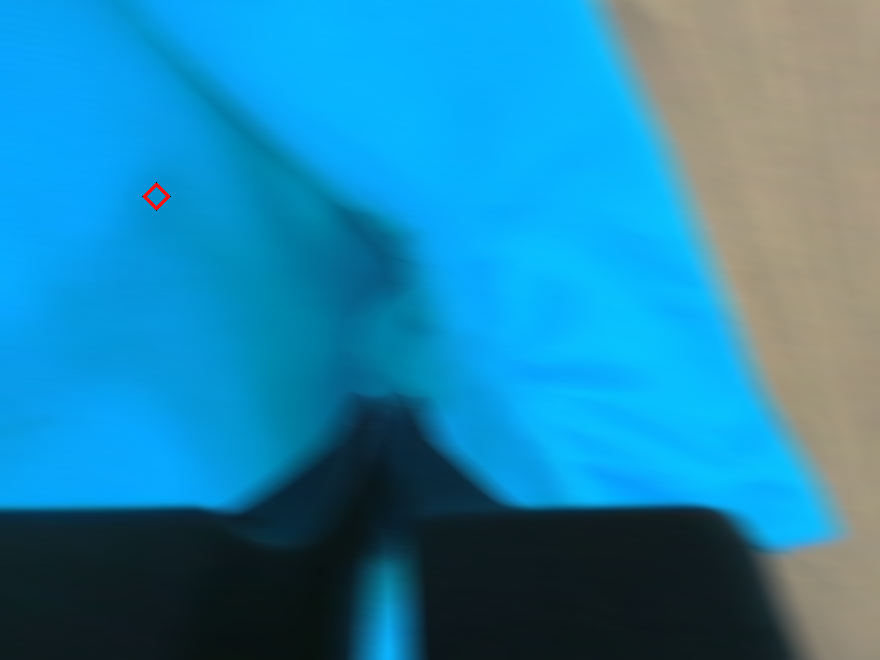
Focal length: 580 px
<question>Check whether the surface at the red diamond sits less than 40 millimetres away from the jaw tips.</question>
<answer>no</answer>
